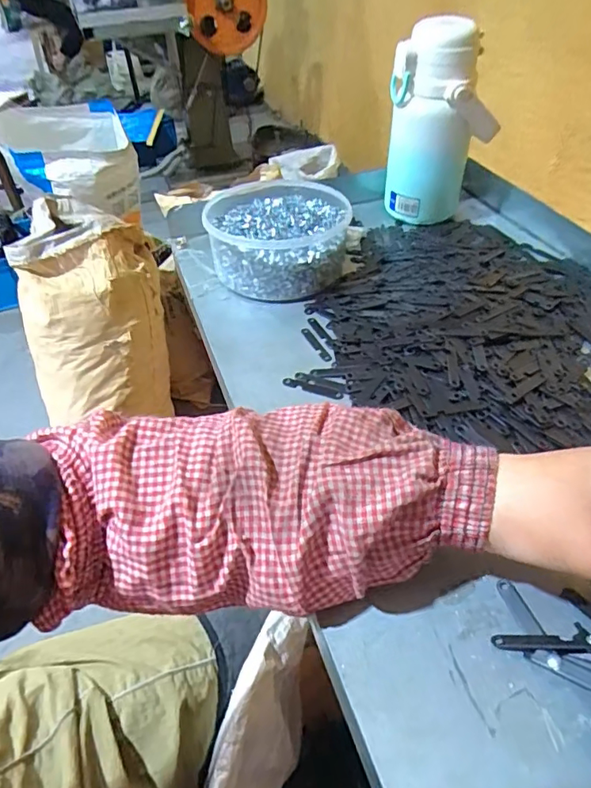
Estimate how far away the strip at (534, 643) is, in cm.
27.2
